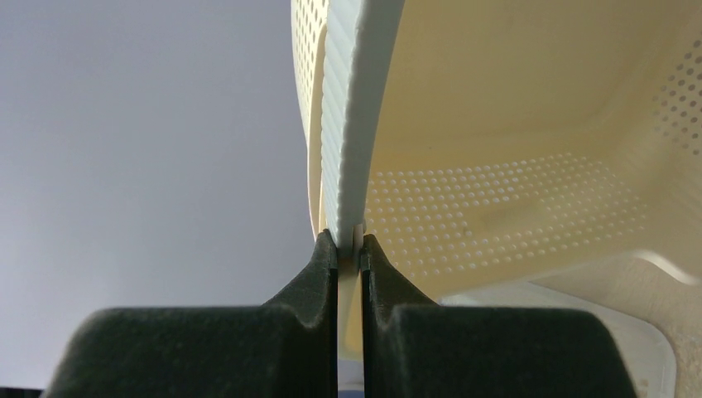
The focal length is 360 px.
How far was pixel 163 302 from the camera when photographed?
755mm

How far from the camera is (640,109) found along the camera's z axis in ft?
0.905

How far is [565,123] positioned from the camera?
291mm

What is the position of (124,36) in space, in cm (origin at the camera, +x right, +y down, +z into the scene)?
(-33.6, -24.1, 50.8)

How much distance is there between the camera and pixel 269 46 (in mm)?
533

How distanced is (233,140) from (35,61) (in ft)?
0.965

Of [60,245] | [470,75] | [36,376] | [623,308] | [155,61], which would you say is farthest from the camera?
[36,376]

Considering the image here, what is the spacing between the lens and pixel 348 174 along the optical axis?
11.0 centimetres

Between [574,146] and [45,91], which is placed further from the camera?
[45,91]

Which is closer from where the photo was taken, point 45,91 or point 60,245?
point 45,91

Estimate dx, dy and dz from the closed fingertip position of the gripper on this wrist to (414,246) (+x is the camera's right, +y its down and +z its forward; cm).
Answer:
(3.9, 1.2, 8.6)

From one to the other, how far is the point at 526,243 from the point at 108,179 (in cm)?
65.4

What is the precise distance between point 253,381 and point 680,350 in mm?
420

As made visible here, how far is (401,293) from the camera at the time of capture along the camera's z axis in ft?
0.280

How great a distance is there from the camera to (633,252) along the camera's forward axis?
9.94 inches

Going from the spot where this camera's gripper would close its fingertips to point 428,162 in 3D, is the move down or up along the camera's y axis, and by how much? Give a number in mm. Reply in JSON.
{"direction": "up", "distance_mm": 48}

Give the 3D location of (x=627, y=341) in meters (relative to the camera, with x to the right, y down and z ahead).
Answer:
(0.270, 0.137, 0.352)

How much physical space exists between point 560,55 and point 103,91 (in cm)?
61.0

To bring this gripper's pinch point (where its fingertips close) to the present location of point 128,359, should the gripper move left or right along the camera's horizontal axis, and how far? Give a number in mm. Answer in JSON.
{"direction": "left", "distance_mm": 19}

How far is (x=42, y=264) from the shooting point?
2.227ft

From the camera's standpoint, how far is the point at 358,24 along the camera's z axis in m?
0.084

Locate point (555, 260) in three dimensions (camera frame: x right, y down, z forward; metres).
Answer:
(0.134, 0.038, 0.240)

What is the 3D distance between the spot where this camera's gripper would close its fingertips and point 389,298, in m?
0.068

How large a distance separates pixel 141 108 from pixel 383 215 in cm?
49.7

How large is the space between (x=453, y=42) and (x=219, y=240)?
589 mm

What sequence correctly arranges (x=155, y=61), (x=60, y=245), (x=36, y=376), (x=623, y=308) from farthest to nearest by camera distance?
1. (x=36, y=376)
2. (x=60, y=245)
3. (x=155, y=61)
4. (x=623, y=308)

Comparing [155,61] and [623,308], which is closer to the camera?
[623,308]
